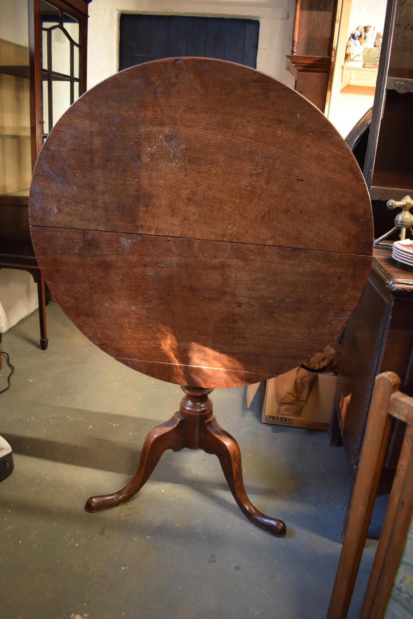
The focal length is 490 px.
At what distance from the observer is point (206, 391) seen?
1.47 m

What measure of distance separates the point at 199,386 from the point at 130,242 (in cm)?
44

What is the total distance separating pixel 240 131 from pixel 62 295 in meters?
0.61

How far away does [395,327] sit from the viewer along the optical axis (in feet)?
4.07

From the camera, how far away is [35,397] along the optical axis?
2166 mm

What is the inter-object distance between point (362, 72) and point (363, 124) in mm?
1030

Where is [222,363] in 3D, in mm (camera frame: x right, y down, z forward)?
(42, 142, 1294)

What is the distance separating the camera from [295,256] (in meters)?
1.16

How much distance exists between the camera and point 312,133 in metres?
1.07

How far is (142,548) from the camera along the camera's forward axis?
1.41 metres

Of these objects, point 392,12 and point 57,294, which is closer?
point 57,294

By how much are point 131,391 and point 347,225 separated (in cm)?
145

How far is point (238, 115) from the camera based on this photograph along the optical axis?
42.7 inches

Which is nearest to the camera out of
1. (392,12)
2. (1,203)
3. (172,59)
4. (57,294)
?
(172,59)

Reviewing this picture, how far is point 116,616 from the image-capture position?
1.20 meters

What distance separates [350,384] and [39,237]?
107cm

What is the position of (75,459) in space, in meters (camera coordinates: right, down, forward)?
(-0.47, 0.54, 1.78)

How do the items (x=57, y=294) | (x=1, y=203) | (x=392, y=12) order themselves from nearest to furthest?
(x=57, y=294) → (x=392, y=12) → (x=1, y=203)

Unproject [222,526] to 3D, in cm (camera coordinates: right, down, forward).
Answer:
(5, 67, 152)

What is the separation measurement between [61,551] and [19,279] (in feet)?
6.35

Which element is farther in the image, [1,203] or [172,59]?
[1,203]

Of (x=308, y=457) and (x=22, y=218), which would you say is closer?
(x=308, y=457)

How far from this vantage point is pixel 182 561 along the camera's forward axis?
1.38m
